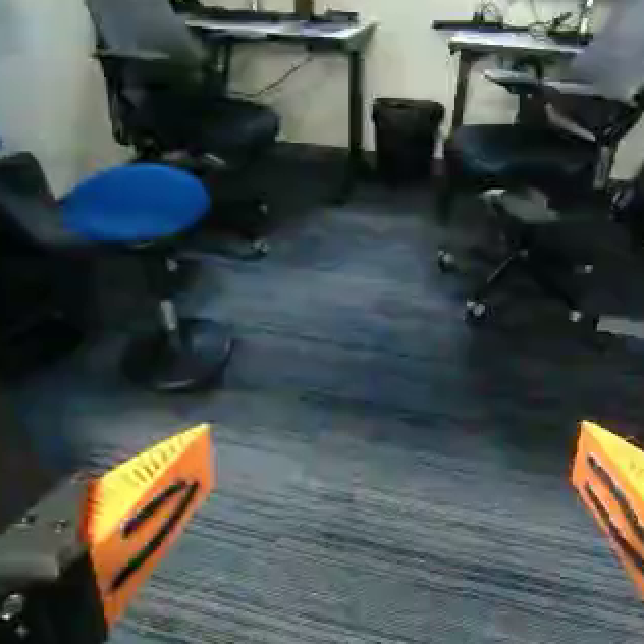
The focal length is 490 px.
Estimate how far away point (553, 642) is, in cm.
93.4
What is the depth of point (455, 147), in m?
1.642
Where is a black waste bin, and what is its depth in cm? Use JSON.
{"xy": [408, 123], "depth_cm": 254.6}
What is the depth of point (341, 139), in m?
2.934
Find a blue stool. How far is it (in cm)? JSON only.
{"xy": [135, 208], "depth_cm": 111.3}
